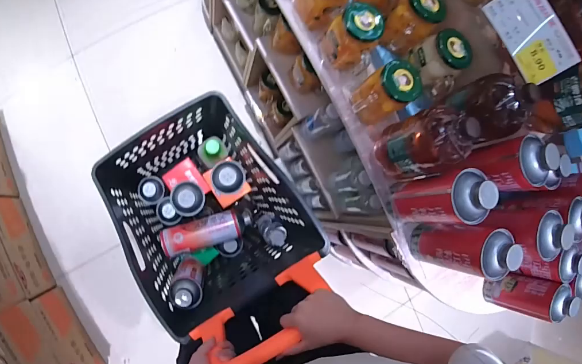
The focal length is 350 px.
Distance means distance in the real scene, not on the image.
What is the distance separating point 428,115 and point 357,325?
1.050 ft

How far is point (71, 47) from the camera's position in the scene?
1.25 meters

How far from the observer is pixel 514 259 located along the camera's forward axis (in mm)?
428

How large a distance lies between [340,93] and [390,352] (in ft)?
1.44

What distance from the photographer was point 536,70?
16.50 inches

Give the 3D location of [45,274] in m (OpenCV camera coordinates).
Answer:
(-0.937, 0.353, 1.078)

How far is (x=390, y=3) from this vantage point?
0.54 metres

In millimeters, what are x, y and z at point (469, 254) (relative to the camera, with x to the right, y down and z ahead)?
(278, 111, 487)

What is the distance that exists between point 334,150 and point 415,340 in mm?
577

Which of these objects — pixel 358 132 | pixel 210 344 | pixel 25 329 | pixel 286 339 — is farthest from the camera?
pixel 25 329

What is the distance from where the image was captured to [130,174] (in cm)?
94.6

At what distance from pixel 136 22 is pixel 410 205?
1.33 m

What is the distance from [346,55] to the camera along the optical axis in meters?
0.59

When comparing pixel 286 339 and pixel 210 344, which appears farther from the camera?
pixel 210 344

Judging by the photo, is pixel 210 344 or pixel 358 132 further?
pixel 358 132

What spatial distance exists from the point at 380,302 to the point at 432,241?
911mm

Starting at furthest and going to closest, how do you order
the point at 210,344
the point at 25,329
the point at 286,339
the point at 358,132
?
the point at 25,329, the point at 358,132, the point at 210,344, the point at 286,339

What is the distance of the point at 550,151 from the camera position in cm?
40.2

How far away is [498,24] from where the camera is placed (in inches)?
17.03

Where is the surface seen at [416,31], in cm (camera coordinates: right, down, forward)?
(22.0, -26.0, 54.2)

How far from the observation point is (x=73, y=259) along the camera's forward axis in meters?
1.24

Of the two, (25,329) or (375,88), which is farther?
(25,329)

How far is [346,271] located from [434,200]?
827 millimetres
